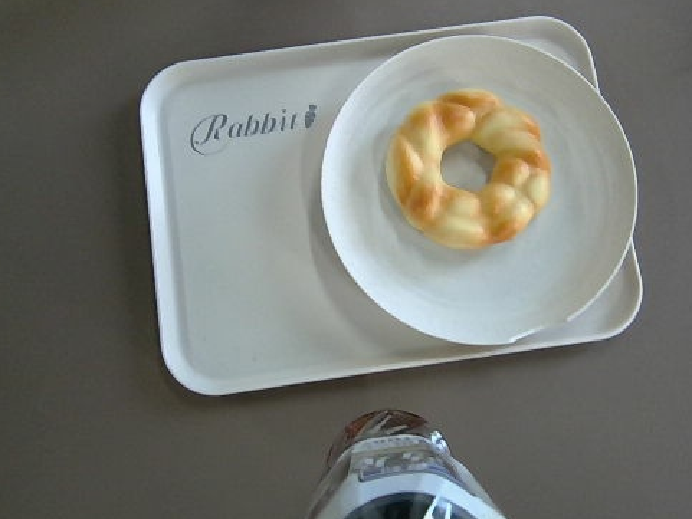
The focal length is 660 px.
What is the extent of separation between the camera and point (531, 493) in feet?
1.352

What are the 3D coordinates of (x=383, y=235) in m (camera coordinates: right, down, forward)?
(0.024, -0.016, 0.434)

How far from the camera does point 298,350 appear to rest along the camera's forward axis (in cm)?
42.7

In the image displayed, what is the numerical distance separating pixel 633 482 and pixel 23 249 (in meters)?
0.419

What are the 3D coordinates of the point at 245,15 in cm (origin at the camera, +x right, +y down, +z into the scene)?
(-7.0, -17.1, 46.7)

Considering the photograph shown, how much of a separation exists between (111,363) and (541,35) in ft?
1.186

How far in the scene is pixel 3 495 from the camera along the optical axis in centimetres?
41.4

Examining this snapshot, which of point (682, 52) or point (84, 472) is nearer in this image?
point (84, 472)

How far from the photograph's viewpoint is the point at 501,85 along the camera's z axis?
0.442m

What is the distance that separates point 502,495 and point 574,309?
0.406 feet

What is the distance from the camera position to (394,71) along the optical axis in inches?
17.15

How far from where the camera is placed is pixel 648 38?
462 millimetres

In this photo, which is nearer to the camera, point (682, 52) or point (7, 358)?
point (7, 358)

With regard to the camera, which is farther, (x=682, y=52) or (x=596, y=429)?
(x=682, y=52)

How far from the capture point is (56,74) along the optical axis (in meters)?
0.461

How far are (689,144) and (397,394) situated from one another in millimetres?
262

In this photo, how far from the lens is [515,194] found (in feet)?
1.354

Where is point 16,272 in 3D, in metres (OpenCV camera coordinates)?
(-0.215, 0.008, 0.438)

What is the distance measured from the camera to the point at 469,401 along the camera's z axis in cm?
42.2

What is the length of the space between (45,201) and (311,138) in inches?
7.16

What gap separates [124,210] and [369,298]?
0.172 meters
